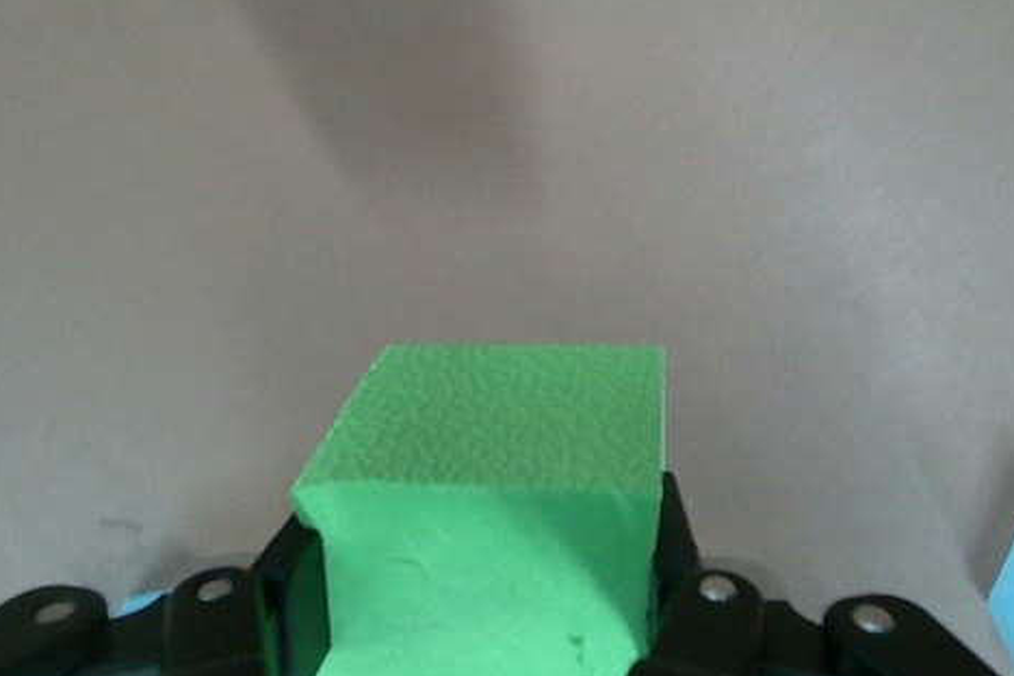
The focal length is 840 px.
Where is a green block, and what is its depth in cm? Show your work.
Pixel: (482, 488)
Edge pixels: (326, 541), (653, 541)
Span in pixels = 653 - 326 = 327 px
True span ≈ 5.1 cm
Distance = focal length * true span / span in pixels = 840 * 5.1 / 327 = 13.1 cm
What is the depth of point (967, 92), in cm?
27.9
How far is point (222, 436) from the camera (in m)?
0.360
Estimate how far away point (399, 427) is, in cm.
14.5
